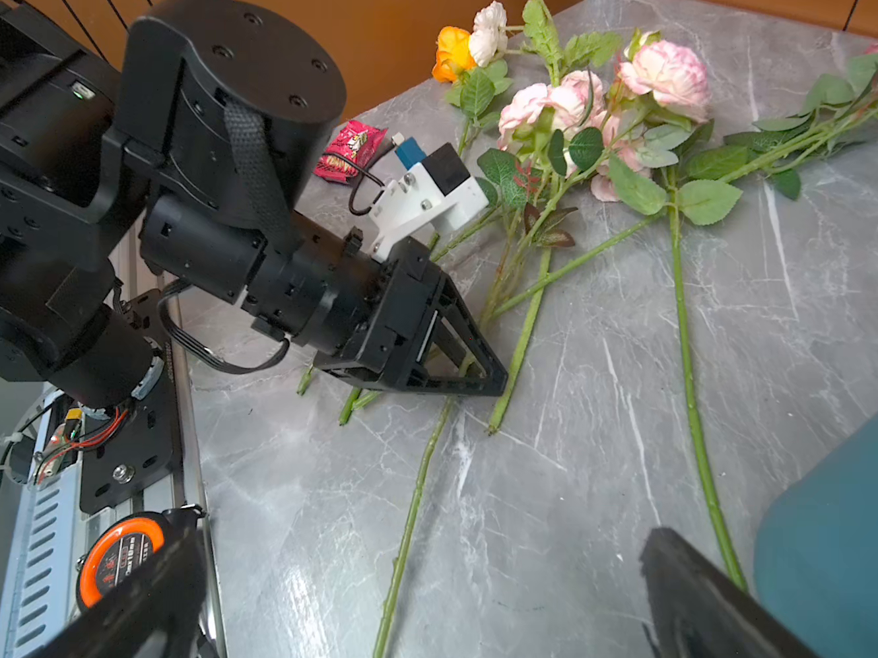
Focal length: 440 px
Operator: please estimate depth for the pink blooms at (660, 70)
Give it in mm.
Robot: 307 mm
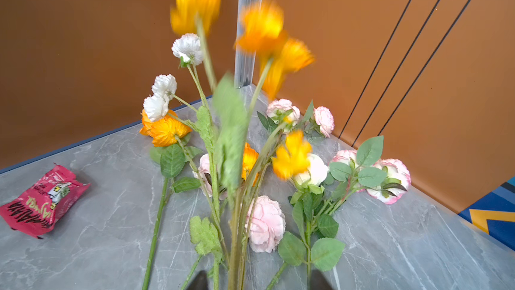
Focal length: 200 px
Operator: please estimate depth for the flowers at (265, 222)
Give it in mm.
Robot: 268 mm
